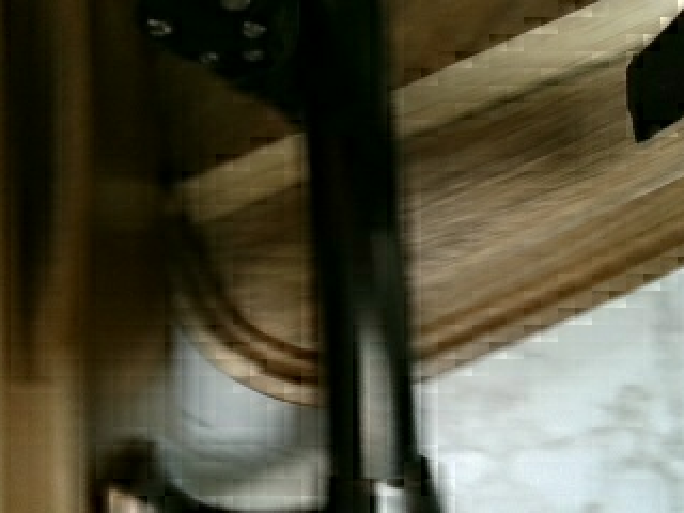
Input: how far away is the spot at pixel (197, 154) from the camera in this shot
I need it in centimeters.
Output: 20.5 centimeters.
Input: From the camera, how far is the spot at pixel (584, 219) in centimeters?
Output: 21.6 centimeters.
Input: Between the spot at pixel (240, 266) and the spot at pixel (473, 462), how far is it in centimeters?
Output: 10.0 centimeters.
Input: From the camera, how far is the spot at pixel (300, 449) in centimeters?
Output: 21.5 centimeters.
